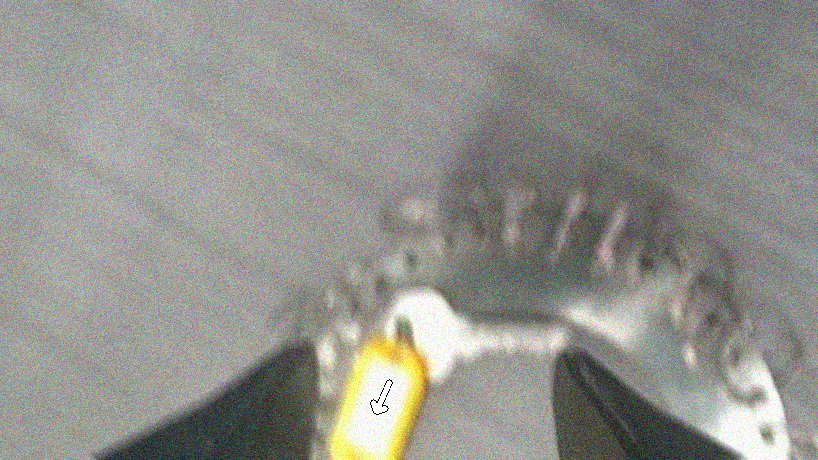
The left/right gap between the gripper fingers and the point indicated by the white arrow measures 0.7 inches to the left.
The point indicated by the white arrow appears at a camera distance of 8.6 inches.
